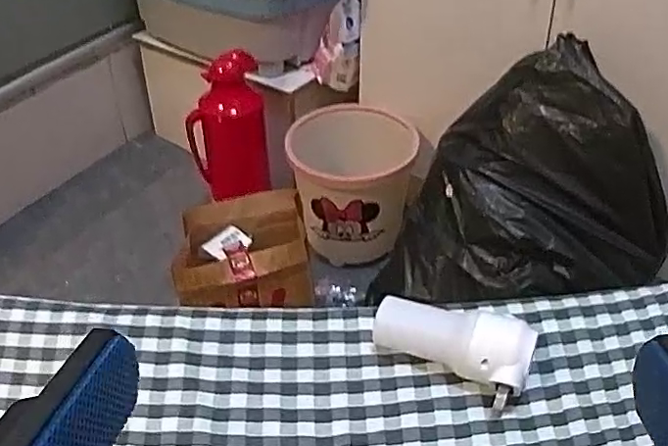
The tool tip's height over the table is 0.207 m.
